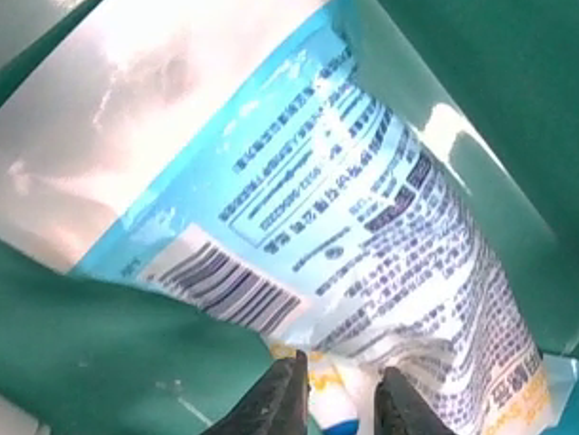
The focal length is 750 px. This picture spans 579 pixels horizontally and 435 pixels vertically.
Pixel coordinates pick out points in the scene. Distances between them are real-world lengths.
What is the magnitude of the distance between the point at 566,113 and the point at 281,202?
5.3 cm

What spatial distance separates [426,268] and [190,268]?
0.152 ft

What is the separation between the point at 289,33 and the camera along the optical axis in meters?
0.14

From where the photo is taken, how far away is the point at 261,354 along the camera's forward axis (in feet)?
0.63

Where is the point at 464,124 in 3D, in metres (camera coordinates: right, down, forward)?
(0.042, -0.022, 0.180)

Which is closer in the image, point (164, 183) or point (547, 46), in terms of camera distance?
point (547, 46)

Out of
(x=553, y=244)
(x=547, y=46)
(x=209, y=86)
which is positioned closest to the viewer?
(x=547, y=46)

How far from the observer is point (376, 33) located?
0.560ft

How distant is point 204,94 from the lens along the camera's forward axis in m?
0.13

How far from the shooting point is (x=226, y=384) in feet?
0.63

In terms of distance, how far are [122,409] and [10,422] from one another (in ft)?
0.11

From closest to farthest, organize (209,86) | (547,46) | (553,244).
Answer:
(547,46) < (209,86) < (553,244)

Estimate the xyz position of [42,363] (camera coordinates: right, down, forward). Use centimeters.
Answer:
(-6.0, 3.6, 18.2)

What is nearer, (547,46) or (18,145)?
(547,46)

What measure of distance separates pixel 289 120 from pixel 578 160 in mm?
54

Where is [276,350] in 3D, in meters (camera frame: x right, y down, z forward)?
(-0.003, 0.032, 0.179)

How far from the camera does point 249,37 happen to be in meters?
0.13

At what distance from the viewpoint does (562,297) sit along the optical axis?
0.637 ft

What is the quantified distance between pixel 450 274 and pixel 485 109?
39mm

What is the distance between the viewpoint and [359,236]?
14.3cm

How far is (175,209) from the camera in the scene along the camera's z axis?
0.451ft

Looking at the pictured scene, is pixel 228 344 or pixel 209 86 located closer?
pixel 209 86
